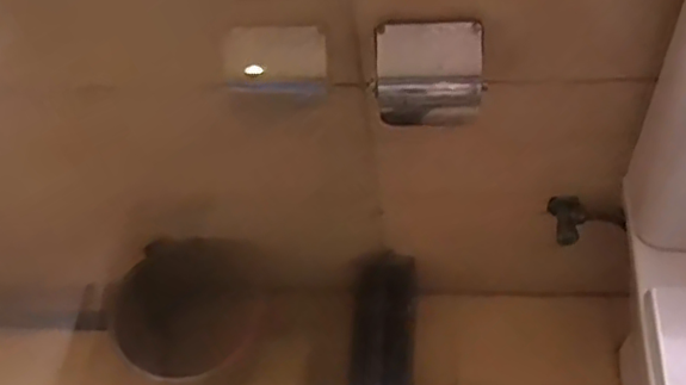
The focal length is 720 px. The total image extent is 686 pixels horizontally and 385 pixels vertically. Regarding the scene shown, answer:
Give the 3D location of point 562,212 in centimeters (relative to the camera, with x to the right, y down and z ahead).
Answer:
(31.0, 2.9, 100.5)

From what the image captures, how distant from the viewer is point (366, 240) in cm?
108.0

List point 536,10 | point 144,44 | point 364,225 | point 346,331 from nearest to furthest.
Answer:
point 144,44 < point 536,10 < point 364,225 < point 346,331

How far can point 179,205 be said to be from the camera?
1069 millimetres

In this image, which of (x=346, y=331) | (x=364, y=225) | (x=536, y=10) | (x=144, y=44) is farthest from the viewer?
(x=346, y=331)

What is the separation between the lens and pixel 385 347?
1.094 meters

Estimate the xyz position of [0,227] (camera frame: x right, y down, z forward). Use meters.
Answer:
(-0.491, 0.052, 1.067)

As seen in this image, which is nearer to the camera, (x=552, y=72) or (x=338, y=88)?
(x=338, y=88)

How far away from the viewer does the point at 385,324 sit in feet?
3.610

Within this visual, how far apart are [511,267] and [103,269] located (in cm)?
65.1

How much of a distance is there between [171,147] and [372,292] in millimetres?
368

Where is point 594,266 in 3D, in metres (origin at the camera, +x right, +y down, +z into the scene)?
(0.393, 0.115, 1.104)

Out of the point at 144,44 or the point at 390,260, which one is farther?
the point at 390,260

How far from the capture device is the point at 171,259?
115.0 centimetres

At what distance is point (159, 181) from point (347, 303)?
0.351 m

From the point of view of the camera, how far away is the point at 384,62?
0.793m

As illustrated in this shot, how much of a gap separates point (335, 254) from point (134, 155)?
0.321 m

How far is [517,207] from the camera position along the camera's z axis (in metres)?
1.092

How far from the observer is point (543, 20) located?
92.8 cm

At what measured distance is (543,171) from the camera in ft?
3.403

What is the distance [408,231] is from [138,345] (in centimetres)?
45.5

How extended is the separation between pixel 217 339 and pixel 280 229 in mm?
231
